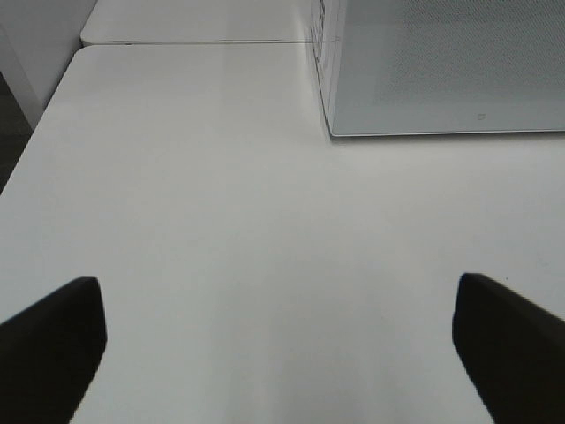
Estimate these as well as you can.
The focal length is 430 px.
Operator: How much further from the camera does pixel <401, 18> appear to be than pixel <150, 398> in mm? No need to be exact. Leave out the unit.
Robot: 79
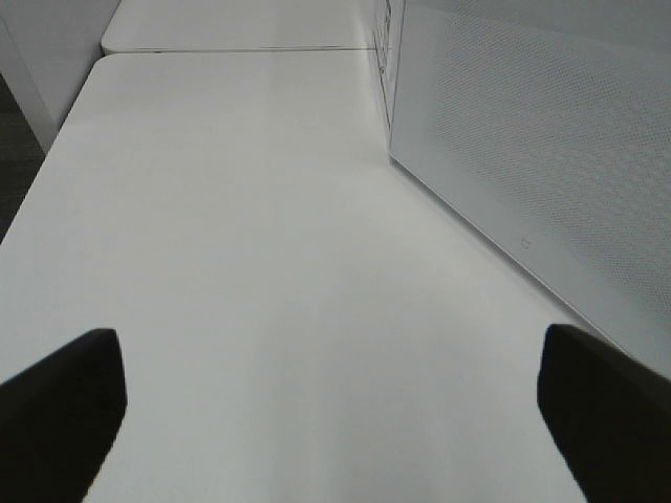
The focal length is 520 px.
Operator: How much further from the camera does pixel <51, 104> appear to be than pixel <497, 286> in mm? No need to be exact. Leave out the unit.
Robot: 144
